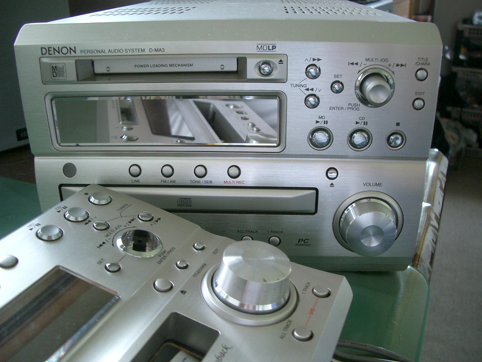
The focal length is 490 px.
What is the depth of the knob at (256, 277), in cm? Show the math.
Edge pixels: (212, 277), (289, 277)
True size ≈ 3.0 cm
Apparent size = 289 − 212 = 77 px
Depth = focal length × true size ÷ apparent size = 490 × 3.0 ÷ 77 = 19.1 cm
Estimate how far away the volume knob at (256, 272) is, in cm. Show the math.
Edge pixels: (212, 276), (289, 276)
True size ≈ 3.0 cm
Apparent size = 289 − 212 = 77 px
Depth = focal length × true size ÷ apparent size = 490 × 3.0 ÷ 77 = 19.1 cm
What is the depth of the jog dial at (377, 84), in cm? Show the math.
Edge pixels: (374, 67), (374, 107)
True size ≈ 1.9 cm
Apparent size = 107 − 67 = 40 px
Depth = focal length × true size ÷ apparent size = 490 × 1.9 ÷ 40 = 23.3 cm
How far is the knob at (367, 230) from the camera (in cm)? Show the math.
Edge pixels: (338, 227), (396, 227)
True size ≈ 3.0 cm
Apparent size = 396 − 338 = 58 px
Depth = focal length × true size ÷ apparent size = 490 × 3.0 ÷ 58 = 25.3 cm
